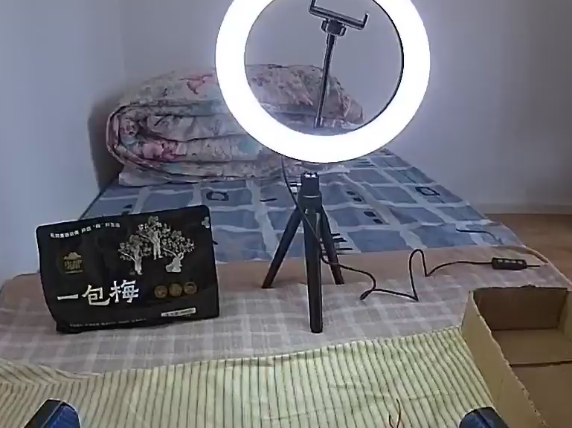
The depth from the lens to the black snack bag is 57.7 cm.
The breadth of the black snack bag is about 14.5 cm.
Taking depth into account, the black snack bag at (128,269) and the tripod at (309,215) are 24.6 cm apart.
